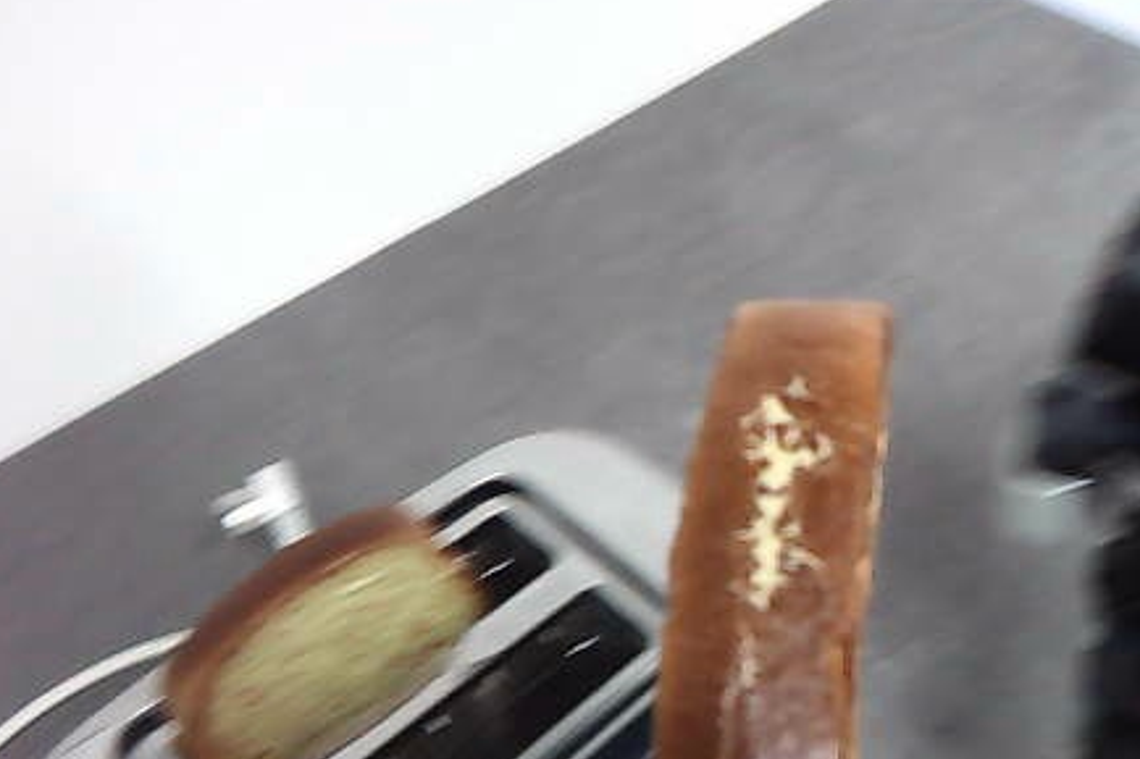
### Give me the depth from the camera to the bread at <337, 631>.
Around 39.8 cm.

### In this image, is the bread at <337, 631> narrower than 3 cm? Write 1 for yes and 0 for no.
0

